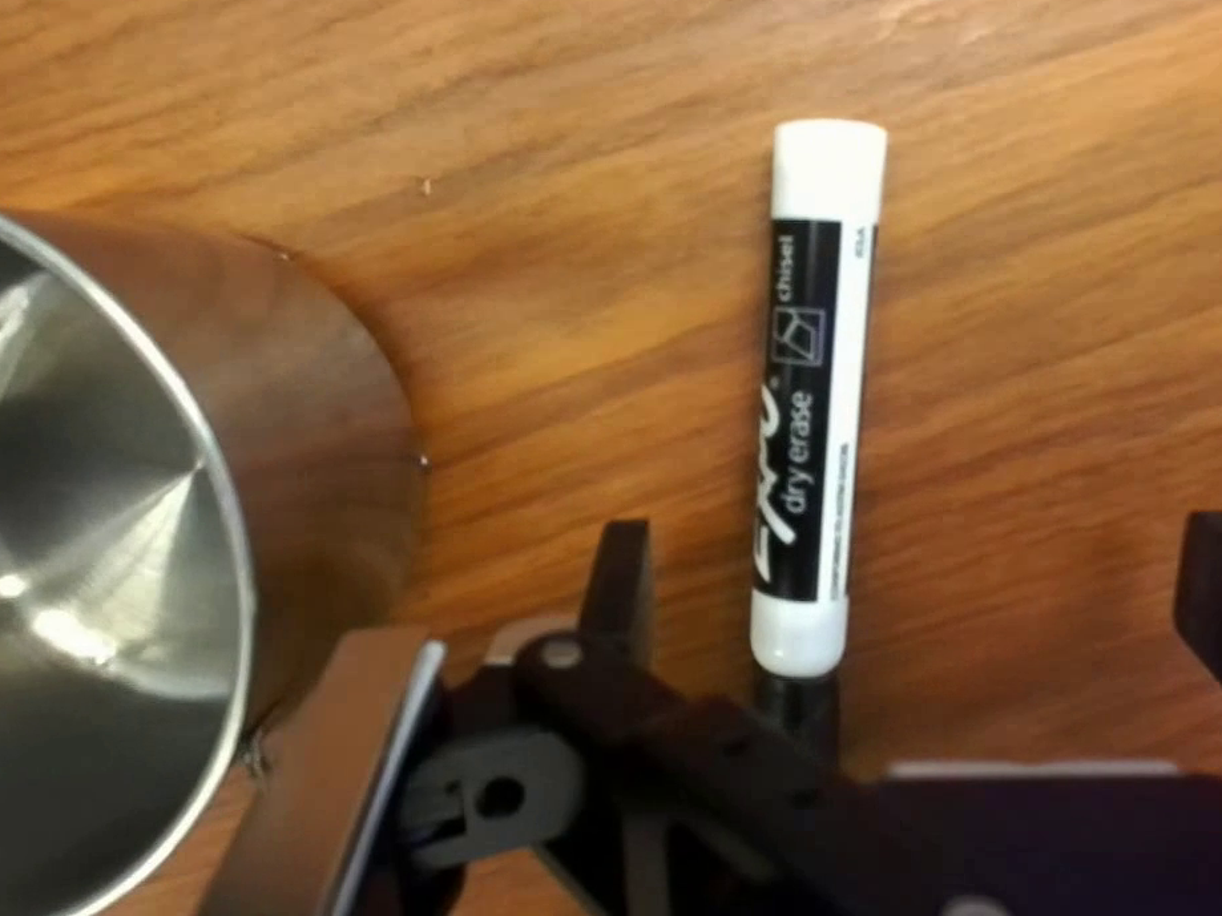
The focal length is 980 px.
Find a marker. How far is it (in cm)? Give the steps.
Position in the image: (818, 384)
Edges: (759, 435), (858, 443)
Size in pixels = √((858 − 759)² + (443 − 435)²) = 99 px
Actual size ≈ 1.7 cm
Depth = focal length × actual size ÷ size in pixels = 980 × 1.7 ÷ 99 = 16.8 cm
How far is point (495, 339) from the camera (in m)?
0.177
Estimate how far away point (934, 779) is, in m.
0.095
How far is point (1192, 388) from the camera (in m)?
0.176
